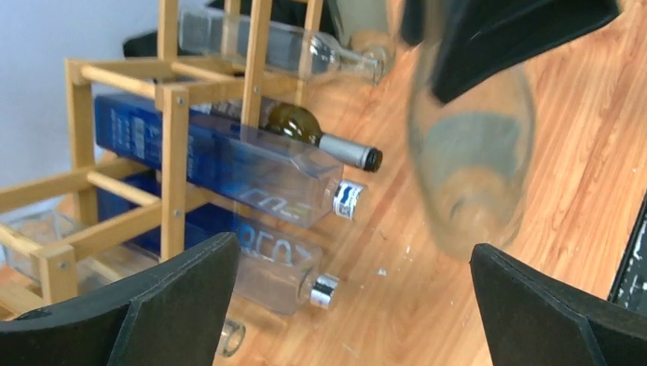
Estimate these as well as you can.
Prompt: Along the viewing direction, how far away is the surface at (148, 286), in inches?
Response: about 3.8 inches

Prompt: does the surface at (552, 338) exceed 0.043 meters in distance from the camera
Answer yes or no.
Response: yes

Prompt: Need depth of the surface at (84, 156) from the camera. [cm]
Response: about 41.9 centimeters

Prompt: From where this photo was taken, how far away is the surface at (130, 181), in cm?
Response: about 45.9 centimeters

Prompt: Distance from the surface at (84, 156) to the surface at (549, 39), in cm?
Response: about 42.1 centimeters

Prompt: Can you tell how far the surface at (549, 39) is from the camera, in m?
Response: about 0.162 meters

